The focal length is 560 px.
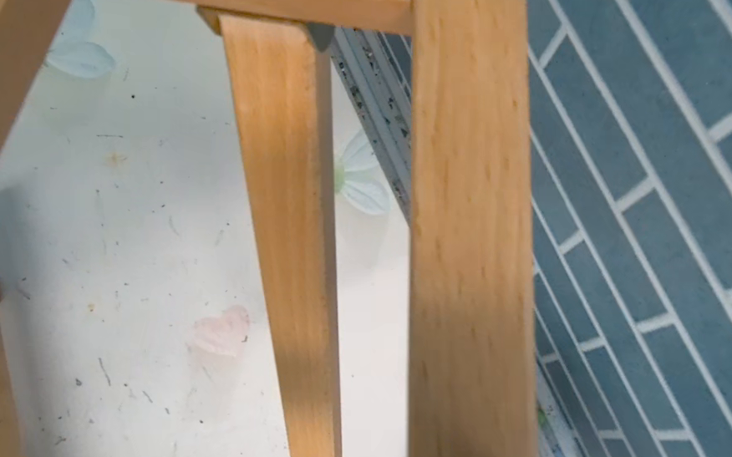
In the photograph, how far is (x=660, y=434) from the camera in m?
0.346

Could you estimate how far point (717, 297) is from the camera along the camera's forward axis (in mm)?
258

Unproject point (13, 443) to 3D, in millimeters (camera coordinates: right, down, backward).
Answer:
(-187, 107, -355)

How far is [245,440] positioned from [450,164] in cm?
36.8

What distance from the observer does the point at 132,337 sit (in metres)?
0.425

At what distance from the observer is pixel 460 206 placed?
0.083 meters

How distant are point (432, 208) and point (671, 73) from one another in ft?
0.690

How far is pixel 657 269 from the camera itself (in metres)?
0.293

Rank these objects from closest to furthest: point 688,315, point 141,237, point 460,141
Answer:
point 460,141 < point 688,315 < point 141,237

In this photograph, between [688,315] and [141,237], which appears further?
[141,237]

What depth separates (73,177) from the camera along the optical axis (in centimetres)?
45.3

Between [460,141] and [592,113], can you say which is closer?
[460,141]

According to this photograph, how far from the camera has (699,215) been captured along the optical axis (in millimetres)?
250

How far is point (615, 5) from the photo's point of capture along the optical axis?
25.3 cm

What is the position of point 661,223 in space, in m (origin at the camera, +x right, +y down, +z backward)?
(0.156, -0.002, -0.276)

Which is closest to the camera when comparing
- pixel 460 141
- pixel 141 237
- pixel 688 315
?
pixel 460 141

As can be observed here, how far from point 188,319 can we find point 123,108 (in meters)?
0.166

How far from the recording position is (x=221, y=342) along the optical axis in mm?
430

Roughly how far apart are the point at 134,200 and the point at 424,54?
40.5cm

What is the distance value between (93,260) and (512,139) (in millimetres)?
411

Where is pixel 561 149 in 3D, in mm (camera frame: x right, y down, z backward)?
(125, -46, -336)

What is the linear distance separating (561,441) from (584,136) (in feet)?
0.909
